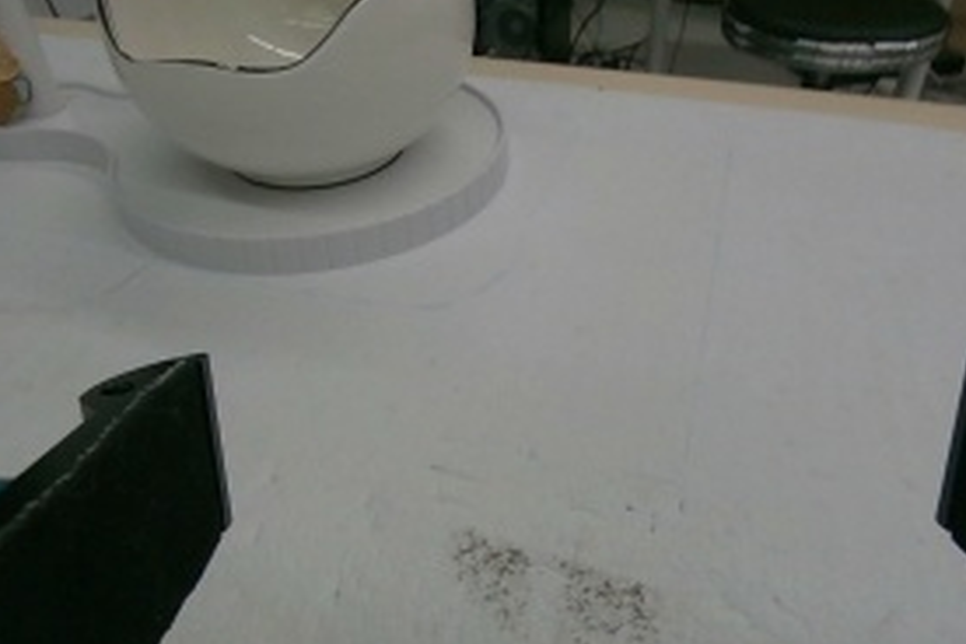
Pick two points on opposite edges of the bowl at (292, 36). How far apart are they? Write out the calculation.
Physical size ≈ 12.2 cm
Opposite edges: (113, 59), (467, 59)
Size in the image = 467 - 113 = 354 px
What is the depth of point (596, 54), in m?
2.10
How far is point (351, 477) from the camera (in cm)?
20.6
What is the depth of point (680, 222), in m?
0.30
